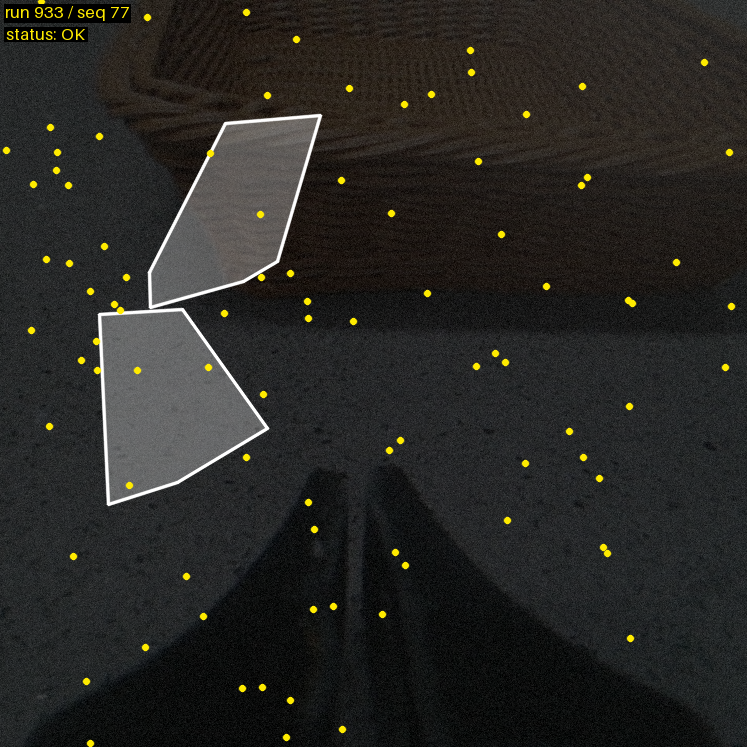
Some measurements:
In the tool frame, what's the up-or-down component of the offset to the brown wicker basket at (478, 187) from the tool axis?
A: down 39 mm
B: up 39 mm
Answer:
B
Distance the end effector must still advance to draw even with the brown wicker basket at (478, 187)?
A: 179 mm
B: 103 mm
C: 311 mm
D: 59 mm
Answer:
B
